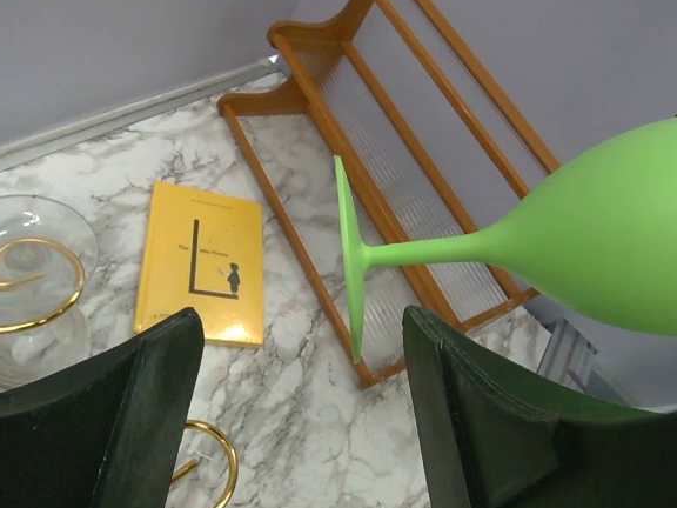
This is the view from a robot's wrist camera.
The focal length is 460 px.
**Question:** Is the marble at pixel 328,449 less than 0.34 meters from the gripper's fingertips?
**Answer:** No

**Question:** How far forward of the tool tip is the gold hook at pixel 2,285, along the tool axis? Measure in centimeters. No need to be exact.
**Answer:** 5

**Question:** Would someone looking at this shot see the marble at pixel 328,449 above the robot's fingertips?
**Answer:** No

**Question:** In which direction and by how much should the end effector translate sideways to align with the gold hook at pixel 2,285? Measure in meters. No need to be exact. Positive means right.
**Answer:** -0.15

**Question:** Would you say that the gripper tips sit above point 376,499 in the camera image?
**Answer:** Yes

